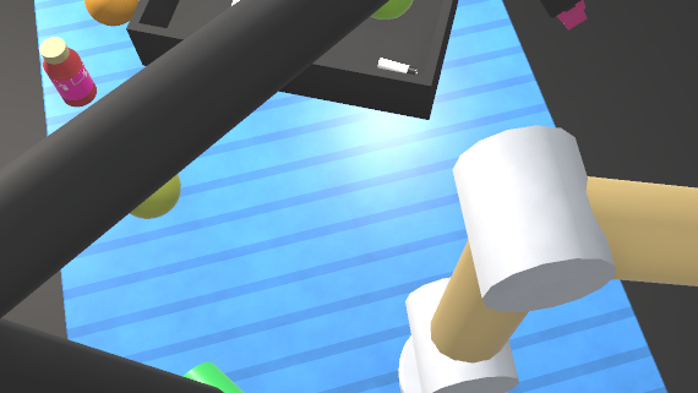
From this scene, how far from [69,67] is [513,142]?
665mm

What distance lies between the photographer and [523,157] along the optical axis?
0.539m

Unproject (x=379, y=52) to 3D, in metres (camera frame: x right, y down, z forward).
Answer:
(0.040, -0.190, 1.102)

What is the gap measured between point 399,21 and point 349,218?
0.298 m

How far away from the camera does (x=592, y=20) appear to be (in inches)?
79.84

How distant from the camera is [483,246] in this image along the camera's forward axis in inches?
21.15

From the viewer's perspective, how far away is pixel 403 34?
111.3 centimetres

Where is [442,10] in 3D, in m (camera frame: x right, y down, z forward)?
(0.117, -0.232, 1.038)

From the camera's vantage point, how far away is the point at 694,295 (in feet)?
5.544

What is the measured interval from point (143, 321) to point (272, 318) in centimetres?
14.2

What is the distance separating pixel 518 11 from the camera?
6.728 ft

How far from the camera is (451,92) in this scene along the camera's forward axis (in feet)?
3.514

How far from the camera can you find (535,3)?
6.760 ft

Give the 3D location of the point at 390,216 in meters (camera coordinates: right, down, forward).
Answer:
(0.049, 0.023, 0.995)

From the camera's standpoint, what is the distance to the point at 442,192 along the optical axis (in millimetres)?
1005
